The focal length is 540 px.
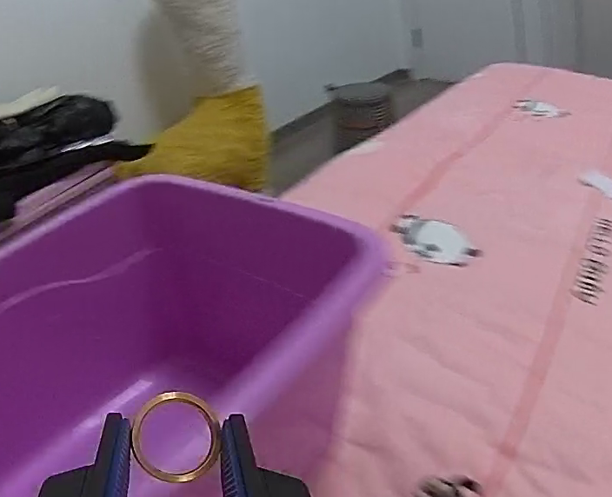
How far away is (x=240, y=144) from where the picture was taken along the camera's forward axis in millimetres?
1649

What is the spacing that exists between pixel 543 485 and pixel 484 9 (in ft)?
9.114

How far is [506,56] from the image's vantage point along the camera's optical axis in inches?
104.44

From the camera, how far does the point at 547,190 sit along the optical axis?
0.743 metres

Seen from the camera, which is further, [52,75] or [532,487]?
[52,75]

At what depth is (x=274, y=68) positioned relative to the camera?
2.255 m

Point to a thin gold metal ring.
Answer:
(175, 438)

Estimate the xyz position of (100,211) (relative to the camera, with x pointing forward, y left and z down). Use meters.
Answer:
(0.416, 0.167, -0.033)

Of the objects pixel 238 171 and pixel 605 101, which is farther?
pixel 238 171

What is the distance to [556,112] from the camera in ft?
3.346

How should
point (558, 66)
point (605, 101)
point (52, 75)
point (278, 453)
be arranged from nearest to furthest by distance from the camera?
point (278, 453) → point (605, 101) → point (52, 75) → point (558, 66)

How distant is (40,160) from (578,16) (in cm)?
205.5

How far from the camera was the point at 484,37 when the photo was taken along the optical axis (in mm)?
2678

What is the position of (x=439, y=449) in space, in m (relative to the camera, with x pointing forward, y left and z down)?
(0.399, -0.113, 0.155)

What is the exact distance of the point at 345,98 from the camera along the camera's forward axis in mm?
2032

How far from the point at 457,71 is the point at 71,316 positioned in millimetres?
2936

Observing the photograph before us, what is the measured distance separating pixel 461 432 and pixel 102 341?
320mm

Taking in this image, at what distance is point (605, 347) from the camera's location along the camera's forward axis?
0.474 metres
